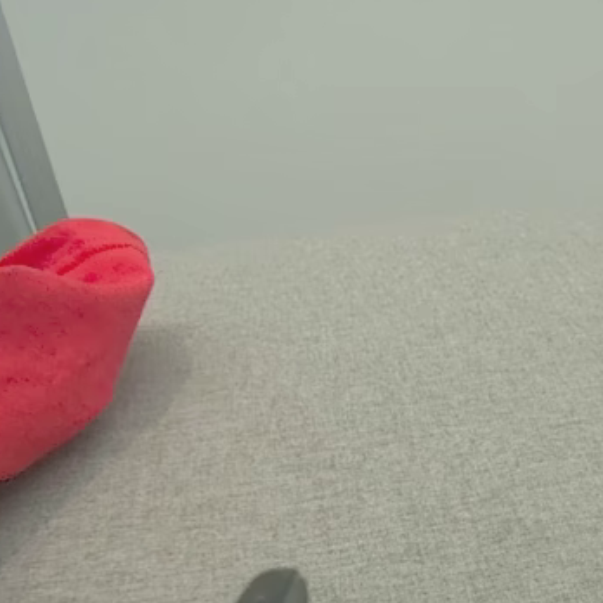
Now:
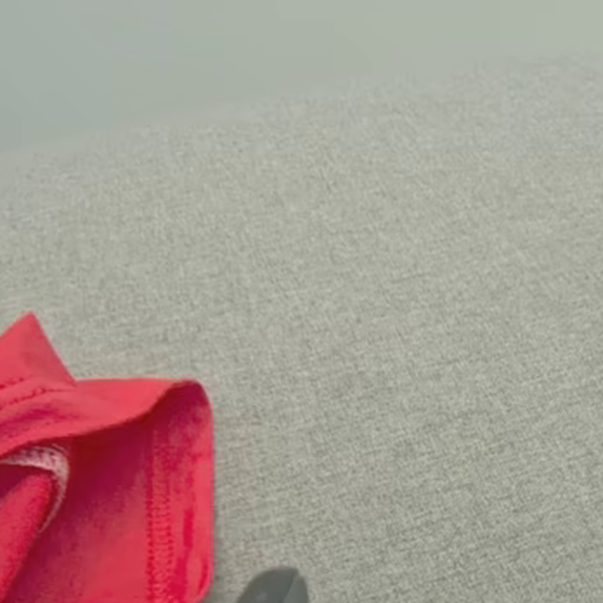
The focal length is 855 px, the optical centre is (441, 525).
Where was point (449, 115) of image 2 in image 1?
[597, 243]
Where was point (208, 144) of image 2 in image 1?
[364, 250]
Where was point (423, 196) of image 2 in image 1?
[574, 325]
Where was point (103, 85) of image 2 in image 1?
[250, 170]
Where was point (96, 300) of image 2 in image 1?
[257, 399]
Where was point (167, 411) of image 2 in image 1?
moved
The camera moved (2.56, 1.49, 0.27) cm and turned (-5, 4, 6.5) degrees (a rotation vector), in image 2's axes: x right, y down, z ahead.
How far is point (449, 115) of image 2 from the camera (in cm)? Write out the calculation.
Match in image 1: (597, 243)
Lens distortion: small
With the camera's turn undone = (597, 243) rotated by (5, -4, -6.5) degrees = (502, 148)
Shift in x = 502 - 449 = 53 px
Pixels from centre = 502 - 441 = 61 px
Depth = (focal length * move right - pixels from centre * move ahead) / shift = (855 * 2.56 - 61 * 0.27) / 53 = (2188.8 - 16.47) / 53 = 2172.33 / 53 = 41.0 cm
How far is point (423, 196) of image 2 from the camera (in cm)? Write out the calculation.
Match in image 1: (574, 325)
Lens distortion: small
With the camera's turn undone = (574, 325) rotated by (5, -4, -6.5) degrees = (488, 236)
Shift in x = 488 - 423 = 65 px
Pixels from centre = 488 - 441 = 47 px
Depth = (focal length * move right - pixels from centre * move ahead) / shift = (855 * 2.56 - 47 * 0.27) / 65 = (2188.8 - 12.69) / 65 = 2176.11 / 65 = 33.5 cm
